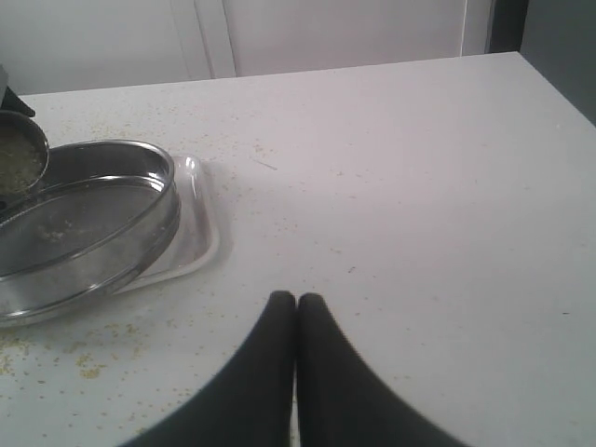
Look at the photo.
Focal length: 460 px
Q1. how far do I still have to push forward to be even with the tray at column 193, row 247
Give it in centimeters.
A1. about 25.6 cm

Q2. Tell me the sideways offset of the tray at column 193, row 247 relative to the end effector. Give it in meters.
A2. left 0.085 m

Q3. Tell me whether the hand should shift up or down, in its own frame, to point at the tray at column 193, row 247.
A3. down

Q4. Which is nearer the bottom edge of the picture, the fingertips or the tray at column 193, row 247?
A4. the fingertips

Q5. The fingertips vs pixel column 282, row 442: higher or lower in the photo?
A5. higher

